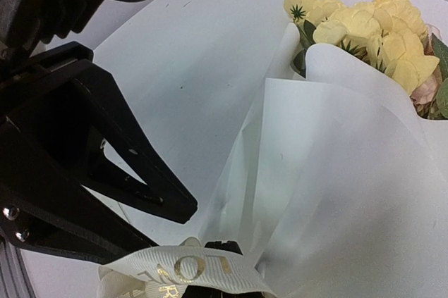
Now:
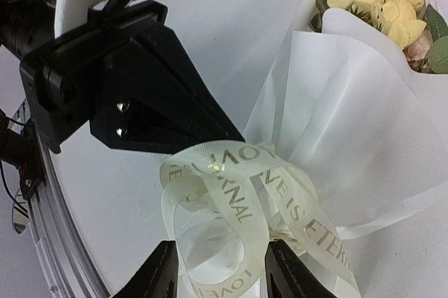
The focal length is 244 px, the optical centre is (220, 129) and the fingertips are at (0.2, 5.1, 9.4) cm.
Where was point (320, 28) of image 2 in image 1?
[304, 69]
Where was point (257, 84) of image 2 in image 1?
[230, 142]
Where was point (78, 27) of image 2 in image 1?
out of view
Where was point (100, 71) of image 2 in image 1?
out of view
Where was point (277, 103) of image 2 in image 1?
[250, 172]
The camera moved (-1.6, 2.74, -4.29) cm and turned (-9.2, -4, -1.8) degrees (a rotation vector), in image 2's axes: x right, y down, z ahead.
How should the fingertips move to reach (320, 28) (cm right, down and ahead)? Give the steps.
In image 1: (304, 69)
Lens distortion: too large to triangulate
Depth by eye: about 22.2 cm
Right of the camera: about 10.3 cm
Down from the camera: about -10.4 cm
Offset = (right, down, depth) - fingertips = (10.3, -10.4, 22.2) - (0.2, 5.1, 9.4) = (10.1, -15.5, 12.8) cm
Between the fingers? no
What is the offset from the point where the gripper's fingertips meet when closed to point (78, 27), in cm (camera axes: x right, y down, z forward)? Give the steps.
In image 1: out of view, so can't triangulate
Depth by eye: about 10.0 cm
Right of the camera: about -7.1 cm
Down from the camera: about -5.1 cm
Offset = (right, down, depth) - fingertips = (-7.1, -5.1, 10.0) - (0.2, 5.1, 9.4) = (-7.3, -10.2, 0.6) cm
Between the fingers? no
